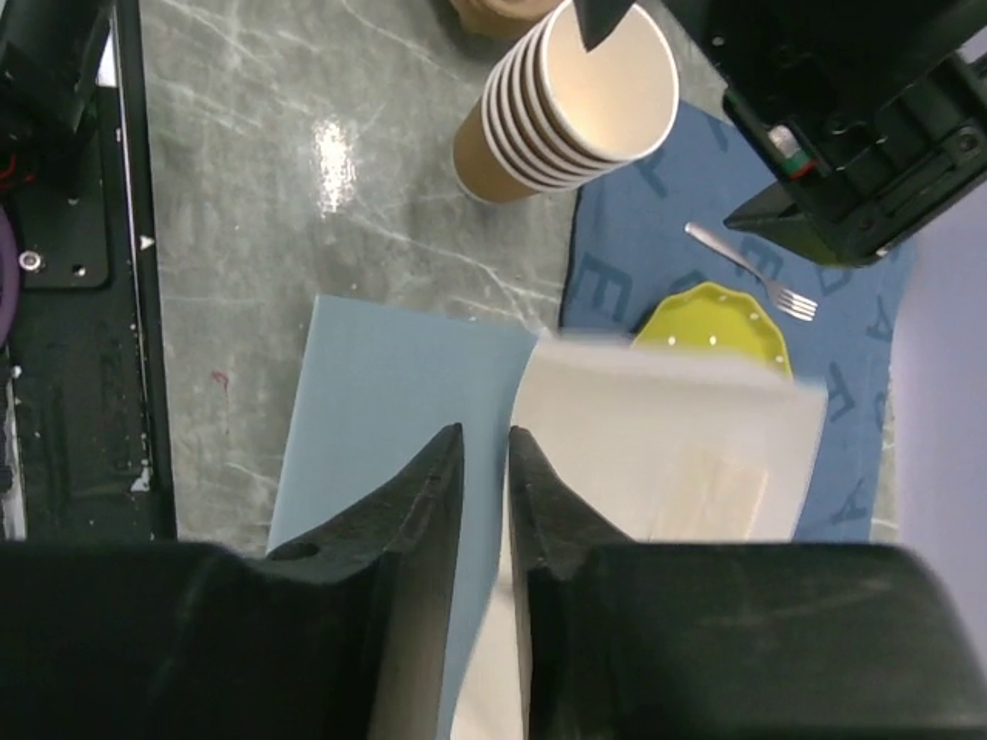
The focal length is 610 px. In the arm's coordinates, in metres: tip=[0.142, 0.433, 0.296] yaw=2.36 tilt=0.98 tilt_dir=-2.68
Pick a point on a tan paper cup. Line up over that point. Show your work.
Tan paper cup: pixel (611, 96)
Spot straight below the gripper: (321, 407)
Offset right in the image ~ 0.124 m
Offset up in the image ~ 0.166 m
Image right, in the arm's axes = (cos(yaw), sin(yaw)) = (cos(2.36), sin(2.36)) = (-0.710, 0.704)
Image up, in the arm's axes = (-sin(yaw), cos(yaw)) = (-0.704, -0.710)
Move = offset right * image right + offset up * image up = 0.124 * (-0.710, 0.704) + 0.166 * (-0.704, -0.710) = (-0.205, -0.031) m
New position = tip + move = (0.142, 0.433) + (-0.205, -0.031) = (-0.063, 0.402) m
Distance to move = sqrt((-0.205)**2 + (-0.031)**2) = 0.207 m
Already lined up (within 0.02 m)? 0.207 >= 0.02, so no
